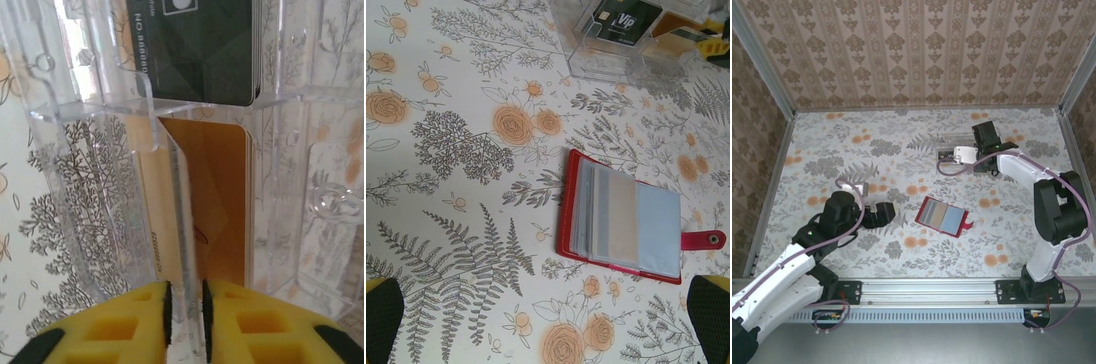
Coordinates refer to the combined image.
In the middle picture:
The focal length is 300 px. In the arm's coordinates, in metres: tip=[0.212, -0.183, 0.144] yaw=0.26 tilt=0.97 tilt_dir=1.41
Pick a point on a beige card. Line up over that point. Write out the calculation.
Beige card: at (623, 221)
Where the gripper would land: (442, 300)
Error right in the image ≈ 0.163 m
Error up in the image ≈ 0.073 m
Image right, in the arm's axes = (cos(yaw), sin(yaw)) = (cos(0.26), sin(0.26)) = (0.966, 0.257)
Image up, in the arm's axes = (-sin(yaw), cos(yaw)) = (-0.257, 0.966)
Move = error right × image right + error up × image up = 0.163 × (0.966, 0.257) + 0.073 × (-0.257, 0.966) = (0.139, 0.112) m
Target = tip + move = (0.212, -0.183) + (0.139, 0.112) = (0.351, -0.071) m
Length of the move = √(0.139² + 0.112²) = 0.179 m
Lined up before the move (within 0.02 m)? 0.179 ≥ 0.02, so no
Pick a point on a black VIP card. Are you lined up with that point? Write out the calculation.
Black VIP card: at (623, 20)
Where the gripper would land: (442, 300)
Error right in the image ≈ 0.152 m
Error up in the image ≈ 0.294 m
Image right, in the arm's axes = (cos(yaw), sin(yaw)) = (cos(0.26), sin(0.26)) = (0.966, 0.257)
Image up, in the arm's axes = (-sin(yaw), cos(yaw)) = (-0.257, 0.966)
Move = error right × image right + error up × image up = 0.152 × (0.966, 0.257) + 0.294 × (-0.257, 0.966) = (0.071, 0.323) m
Target = tip + move = (0.212, -0.183) + (0.071, 0.323) = (0.283, 0.140) m
Length of the move = √(0.071² + 0.323²) = 0.331 m
Lined up (within 0.02 m)? 0.331 ≥ 0.02, so no
